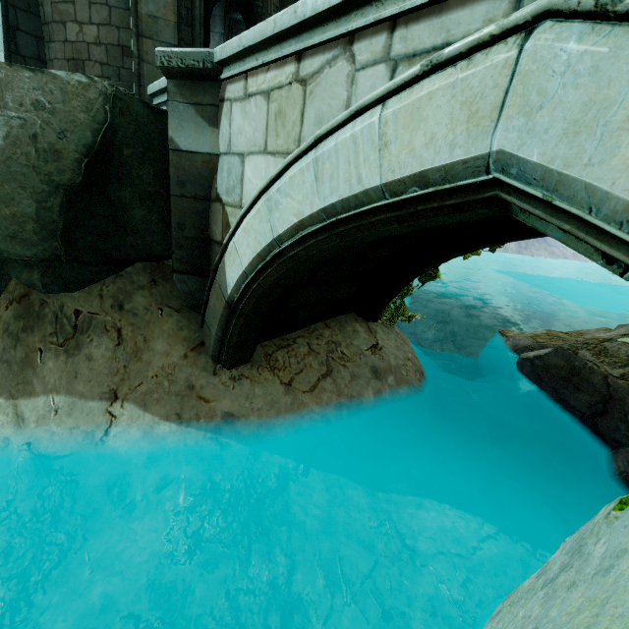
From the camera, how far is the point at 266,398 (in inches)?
214

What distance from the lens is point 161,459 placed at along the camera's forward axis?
4.52m

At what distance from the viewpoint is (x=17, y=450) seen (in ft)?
13.9

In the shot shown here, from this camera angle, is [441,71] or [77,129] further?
[77,129]

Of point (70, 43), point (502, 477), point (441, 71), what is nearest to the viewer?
point (441, 71)

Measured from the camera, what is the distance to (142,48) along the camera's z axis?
20.2 feet

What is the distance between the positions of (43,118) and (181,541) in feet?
18.9

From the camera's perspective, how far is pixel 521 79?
1549 mm

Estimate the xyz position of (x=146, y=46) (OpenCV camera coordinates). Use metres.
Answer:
(-3.29, -5.25, 6.17)

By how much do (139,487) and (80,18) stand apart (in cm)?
907

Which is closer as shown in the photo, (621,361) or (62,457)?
(62,457)

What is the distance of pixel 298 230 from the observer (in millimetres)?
3150

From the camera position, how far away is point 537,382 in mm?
7539

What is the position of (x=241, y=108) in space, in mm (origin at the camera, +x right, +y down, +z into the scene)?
(-892, -2508, 3830)

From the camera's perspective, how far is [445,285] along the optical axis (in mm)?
31500

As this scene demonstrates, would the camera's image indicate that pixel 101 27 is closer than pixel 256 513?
No

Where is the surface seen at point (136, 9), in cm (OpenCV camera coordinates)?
(-337, -577, 595)

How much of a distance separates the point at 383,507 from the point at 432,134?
5.04m

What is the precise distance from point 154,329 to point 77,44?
653 cm

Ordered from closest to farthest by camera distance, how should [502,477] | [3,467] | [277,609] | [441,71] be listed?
[441,71], [277,609], [3,467], [502,477]

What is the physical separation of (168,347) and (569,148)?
5.47 m

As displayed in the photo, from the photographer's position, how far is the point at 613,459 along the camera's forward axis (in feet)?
17.8

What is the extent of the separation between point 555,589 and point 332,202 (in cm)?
322
